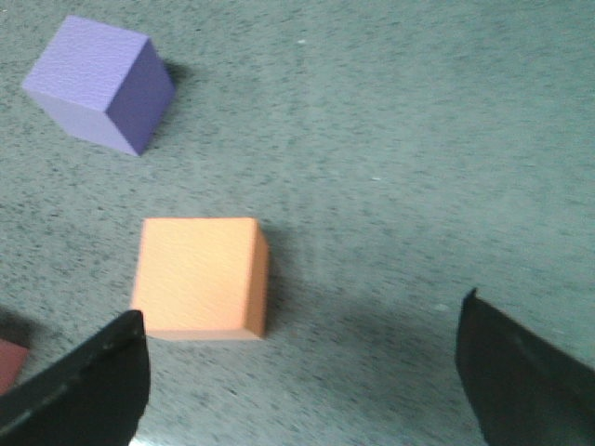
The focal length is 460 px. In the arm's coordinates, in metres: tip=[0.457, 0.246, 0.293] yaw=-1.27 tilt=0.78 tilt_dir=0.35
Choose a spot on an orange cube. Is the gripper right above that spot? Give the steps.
Orange cube: pixel (200, 275)
Spot straight below the gripper: (321, 384)
Error right in the picture ≈ -0.059 m
Error up in the picture ≈ 0.050 m
Picture right, in the arm's axes = (cos(yaw), sin(yaw)) = (cos(-1.27), sin(-1.27)) = (0.296, -0.955)
Picture up, in the arm's axes = (-sin(yaw), cos(yaw)) = (0.955, 0.296)
Move = error right * picture right + error up * picture up = -0.059 * (0.296, -0.955) + 0.050 * (0.955, 0.296) = (0.030, 0.071) m
Target = tip + move = (0.457, 0.246) + (0.030, 0.071) = (0.487, 0.317) m
Length of the move = sqrt(0.030^2 + 0.071^2) = 0.077 m
Lined up (within 0.02 m)? 0.077 >= 0.02, so no
